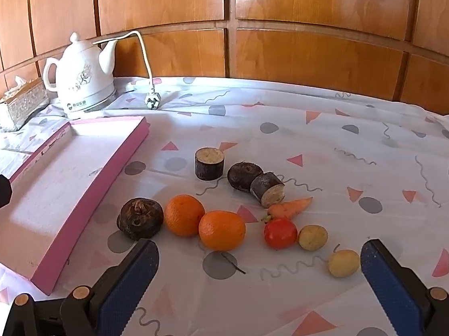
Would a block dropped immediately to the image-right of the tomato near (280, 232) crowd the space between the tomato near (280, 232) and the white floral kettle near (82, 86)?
no
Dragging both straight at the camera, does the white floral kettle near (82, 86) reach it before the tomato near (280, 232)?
no
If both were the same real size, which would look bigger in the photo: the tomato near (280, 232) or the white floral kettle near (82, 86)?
the tomato
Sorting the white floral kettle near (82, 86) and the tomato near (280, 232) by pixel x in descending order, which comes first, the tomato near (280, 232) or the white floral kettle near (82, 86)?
the tomato
